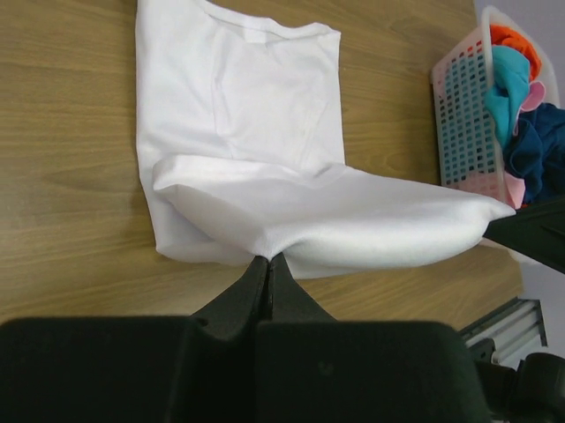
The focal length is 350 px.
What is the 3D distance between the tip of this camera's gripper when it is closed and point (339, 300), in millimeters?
250

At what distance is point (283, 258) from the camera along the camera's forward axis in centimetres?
13.5

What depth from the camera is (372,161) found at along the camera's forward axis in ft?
1.44

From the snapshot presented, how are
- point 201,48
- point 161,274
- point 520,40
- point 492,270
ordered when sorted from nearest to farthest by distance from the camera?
point 161,274 < point 201,48 < point 520,40 < point 492,270

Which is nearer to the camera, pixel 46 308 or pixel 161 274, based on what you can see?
pixel 46 308

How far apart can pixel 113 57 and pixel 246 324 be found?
27.5 centimetres

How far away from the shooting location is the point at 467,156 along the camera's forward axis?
0.47 meters

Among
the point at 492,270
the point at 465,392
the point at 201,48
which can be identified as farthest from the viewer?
the point at 492,270

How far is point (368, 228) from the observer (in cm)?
16.6

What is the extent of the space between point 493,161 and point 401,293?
0.20 metres

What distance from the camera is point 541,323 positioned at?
680mm

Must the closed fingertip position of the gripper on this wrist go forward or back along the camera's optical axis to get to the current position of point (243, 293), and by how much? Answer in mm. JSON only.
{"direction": "back", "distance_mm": 54}

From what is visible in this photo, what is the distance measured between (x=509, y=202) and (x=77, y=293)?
0.45 m

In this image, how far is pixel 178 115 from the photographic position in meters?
0.29

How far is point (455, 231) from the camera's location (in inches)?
8.11

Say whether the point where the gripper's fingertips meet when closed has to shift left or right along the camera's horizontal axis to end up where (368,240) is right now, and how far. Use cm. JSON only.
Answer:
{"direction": "right", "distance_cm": 4.6}

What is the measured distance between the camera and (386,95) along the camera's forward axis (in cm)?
47.4

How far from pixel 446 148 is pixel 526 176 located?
11.4 cm

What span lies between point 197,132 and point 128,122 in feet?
0.18

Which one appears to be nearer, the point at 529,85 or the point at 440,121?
the point at 529,85

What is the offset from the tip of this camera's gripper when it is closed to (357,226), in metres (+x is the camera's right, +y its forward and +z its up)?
(0.040, 0.014, 0.013)

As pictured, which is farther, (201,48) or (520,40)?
(520,40)

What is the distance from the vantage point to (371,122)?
0.45 m

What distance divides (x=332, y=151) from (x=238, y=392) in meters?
0.36

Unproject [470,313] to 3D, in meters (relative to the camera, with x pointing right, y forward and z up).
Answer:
(0.291, 0.539, -0.154)

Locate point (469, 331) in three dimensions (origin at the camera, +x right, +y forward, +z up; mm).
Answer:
(287, 533, -181)

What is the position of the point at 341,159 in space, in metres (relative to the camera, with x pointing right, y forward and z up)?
(0.065, 0.400, 0.066)
